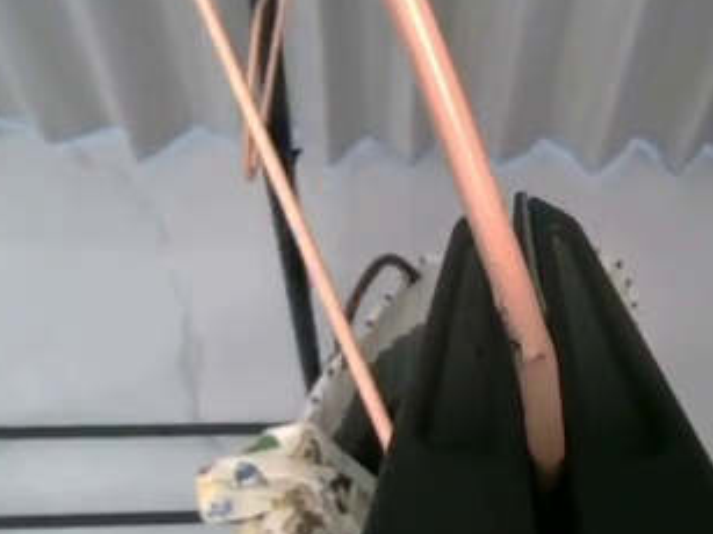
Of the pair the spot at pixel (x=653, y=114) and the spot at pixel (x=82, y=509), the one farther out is the spot at pixel (x=653, y=114).
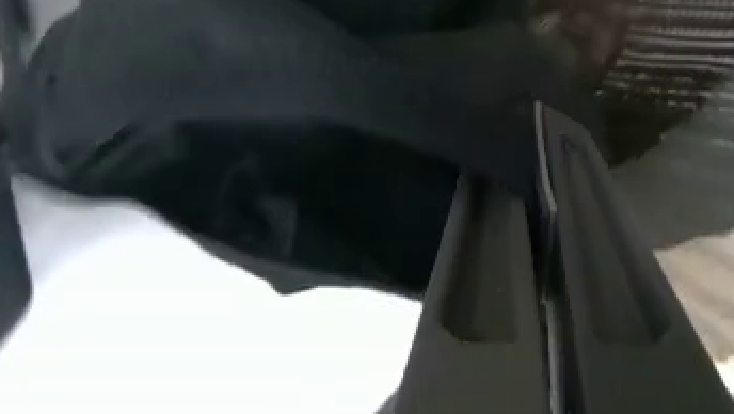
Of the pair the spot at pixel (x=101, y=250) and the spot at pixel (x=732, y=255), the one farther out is the spot at pixel (x=101, y=250).
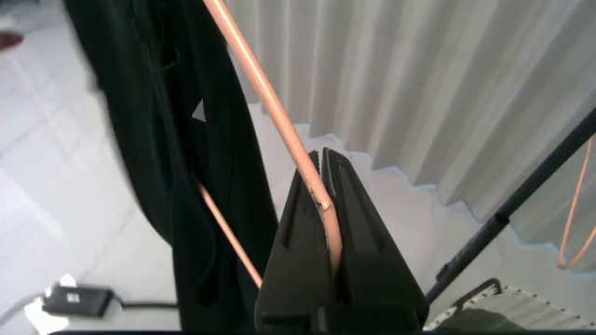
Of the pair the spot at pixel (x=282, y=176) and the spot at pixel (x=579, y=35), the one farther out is the spot at pixel (x=282, y=176).
